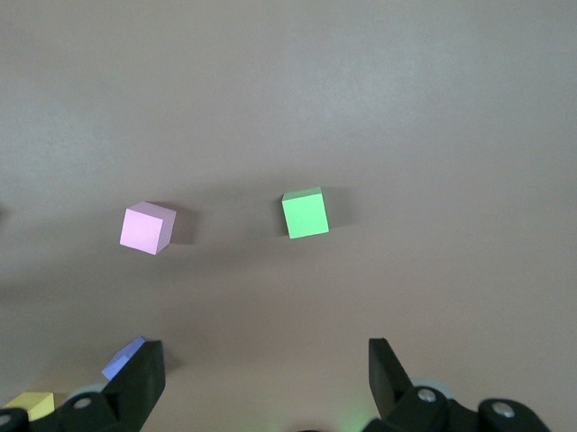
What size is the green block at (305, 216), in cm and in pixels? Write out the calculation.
True span ≈ 6.9 cm
Edge pixels: (300, 191), (309, 235)
Apparent span = √((309 − 300)² + (235 − 191)²) = 45 px
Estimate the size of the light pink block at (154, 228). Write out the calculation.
True span ≈ 7.4 cm
Edge pixels: (124, 221), (171, 233)
Apparent span = √((171 − 124)² + (233 − 221)²) = 49 px
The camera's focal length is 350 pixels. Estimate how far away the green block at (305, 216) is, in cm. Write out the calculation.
Distance from the camera = focal length × true span / apparent span = 350 × 6.9 / 45 = 53.7 cm
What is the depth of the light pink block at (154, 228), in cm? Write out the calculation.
Distance from the camera = focal length × true span / apparent span = 350 × 7.4 / 49 = 52.9 cm
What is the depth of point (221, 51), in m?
0.528
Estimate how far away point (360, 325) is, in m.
0.624
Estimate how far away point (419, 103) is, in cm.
53.2
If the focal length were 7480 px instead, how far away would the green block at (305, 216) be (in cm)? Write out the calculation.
Distance from the camera = focal length × true span / apparent span = 7480 × 6.9 / 45 = 1146.9 cm
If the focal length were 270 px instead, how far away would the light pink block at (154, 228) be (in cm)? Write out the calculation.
Distance from the camera = focal length × true span / apparent span = 270 × 7.4 / 49 = 40.8 cm
